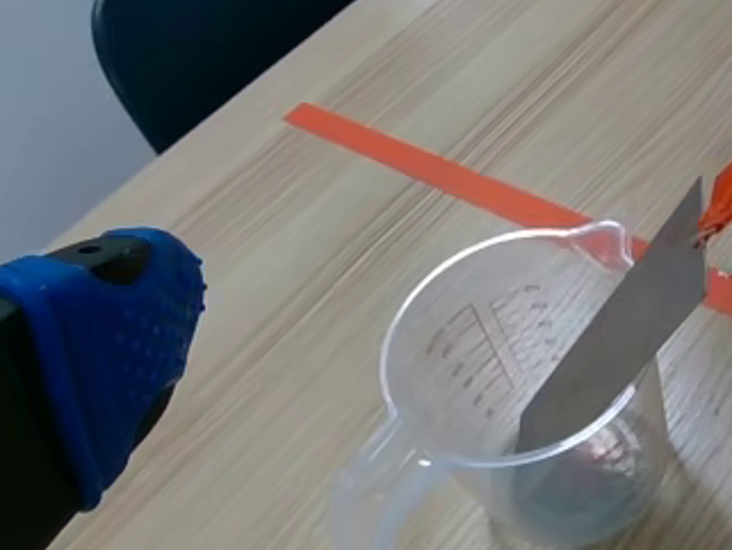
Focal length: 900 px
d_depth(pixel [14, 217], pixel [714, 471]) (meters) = 1.464
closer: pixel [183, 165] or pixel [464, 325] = pixel [464, 325]
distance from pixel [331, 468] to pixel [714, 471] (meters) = 0.162
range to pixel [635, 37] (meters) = 0.516
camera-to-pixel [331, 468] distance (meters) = 0.398
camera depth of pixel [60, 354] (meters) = 0.094
